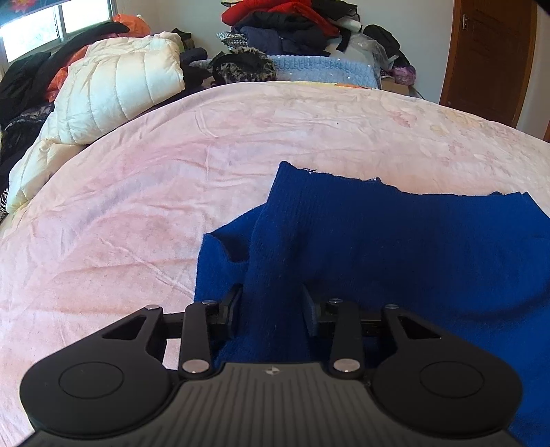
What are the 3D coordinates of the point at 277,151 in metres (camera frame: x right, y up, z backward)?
(0.006, 0.085, -0.278)

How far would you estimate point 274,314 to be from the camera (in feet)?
0.45

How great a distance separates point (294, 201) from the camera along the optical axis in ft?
0.63

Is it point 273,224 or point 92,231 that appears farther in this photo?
point 92,231

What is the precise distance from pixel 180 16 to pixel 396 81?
6.478 ft

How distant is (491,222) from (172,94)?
0.52 metres

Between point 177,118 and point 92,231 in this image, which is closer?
point 92,231

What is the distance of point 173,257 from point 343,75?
66.9 cm

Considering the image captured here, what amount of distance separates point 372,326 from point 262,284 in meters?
0.07

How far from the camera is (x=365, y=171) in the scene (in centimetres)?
25.4

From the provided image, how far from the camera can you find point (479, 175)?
0.825 ft

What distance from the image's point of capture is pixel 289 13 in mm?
1015

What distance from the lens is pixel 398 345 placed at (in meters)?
0.07

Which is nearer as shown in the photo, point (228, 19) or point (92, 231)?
point (92, 231)

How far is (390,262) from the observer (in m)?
0.16

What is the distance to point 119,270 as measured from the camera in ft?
0.60

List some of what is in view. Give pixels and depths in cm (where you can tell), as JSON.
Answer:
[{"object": "white puffy jacket", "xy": [116, 89], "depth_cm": 35.6}, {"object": "pink bedsheet", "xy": [171, 179], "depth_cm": 25.0}, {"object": "blue knit garment", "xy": [395, 240], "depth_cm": 17.3}, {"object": "wooden door", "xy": [487, 58]}, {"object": "light blue blanket", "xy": [327, 69], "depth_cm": 61.3}]

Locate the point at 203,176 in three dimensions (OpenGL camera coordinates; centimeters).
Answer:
(-6.9, 5.3, -25.1)
